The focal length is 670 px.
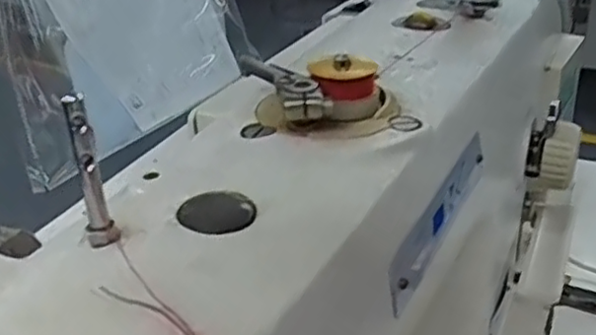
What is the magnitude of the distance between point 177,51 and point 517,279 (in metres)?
0.373

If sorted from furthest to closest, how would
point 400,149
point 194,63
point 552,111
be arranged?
1. point 194,63
2. point 552,111
3. point 400,149

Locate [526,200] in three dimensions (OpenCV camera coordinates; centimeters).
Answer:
(16.3, 2.4, 47.8)

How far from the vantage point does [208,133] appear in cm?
31.3

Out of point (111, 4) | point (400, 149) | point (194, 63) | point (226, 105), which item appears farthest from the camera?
point (194, 63)

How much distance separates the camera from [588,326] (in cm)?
45.2

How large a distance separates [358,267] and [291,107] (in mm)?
59

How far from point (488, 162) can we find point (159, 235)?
0.952 ft

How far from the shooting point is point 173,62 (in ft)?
2.119

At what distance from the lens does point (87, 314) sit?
0.143 metres

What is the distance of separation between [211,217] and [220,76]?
52.4 cm

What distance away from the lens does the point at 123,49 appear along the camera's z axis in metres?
0.614

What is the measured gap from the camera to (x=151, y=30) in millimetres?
630

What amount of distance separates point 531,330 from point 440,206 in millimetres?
250

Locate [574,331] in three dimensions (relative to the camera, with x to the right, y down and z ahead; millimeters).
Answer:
(185, 110, 447)

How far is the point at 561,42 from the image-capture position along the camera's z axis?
19.14 inches

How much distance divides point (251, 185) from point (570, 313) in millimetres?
351

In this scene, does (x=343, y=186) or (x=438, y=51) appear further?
(x=438, y=51)

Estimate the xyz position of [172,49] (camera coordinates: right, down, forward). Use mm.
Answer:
(-120, -113, 647)

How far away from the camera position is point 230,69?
2.259 feet

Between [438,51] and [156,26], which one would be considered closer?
[438,51]

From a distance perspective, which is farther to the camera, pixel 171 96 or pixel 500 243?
pixel 171 96

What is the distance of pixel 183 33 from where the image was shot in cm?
65.7
